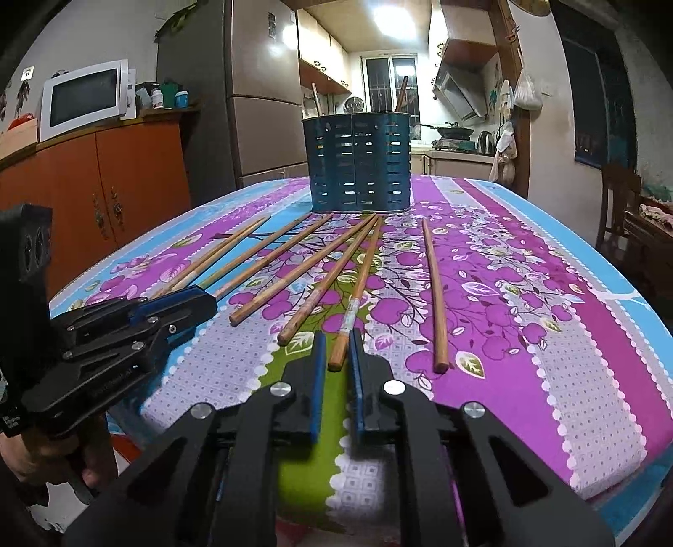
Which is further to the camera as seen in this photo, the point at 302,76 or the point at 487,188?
the point at 302,76

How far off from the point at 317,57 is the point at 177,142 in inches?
71.97

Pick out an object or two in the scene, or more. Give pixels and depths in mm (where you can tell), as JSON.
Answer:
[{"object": "orange cabinet", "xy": [105, 189]}, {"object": "fridge", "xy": [256, 92], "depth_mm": 863}, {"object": "table", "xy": [547, 337], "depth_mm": 115}]

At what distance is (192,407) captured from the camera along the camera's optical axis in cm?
6.3

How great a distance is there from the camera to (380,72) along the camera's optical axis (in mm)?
2738

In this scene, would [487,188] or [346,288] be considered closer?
[346,288]

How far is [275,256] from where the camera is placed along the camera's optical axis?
239mm

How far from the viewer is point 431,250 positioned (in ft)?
0.706

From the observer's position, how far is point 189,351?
13.3 centimetres

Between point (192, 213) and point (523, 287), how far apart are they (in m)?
0.611

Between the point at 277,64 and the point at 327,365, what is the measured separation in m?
1.391

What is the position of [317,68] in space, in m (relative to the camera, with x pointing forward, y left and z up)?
(1.789, 0.184, 1.932)

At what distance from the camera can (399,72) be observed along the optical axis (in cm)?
268.5

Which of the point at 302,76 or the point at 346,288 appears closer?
the point at 346,288

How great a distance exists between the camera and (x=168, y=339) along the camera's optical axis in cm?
12.7

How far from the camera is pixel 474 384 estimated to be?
0.100m

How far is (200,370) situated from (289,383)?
0.074 metres

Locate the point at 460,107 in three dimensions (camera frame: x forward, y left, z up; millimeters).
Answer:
(2004, -1260, 1756)
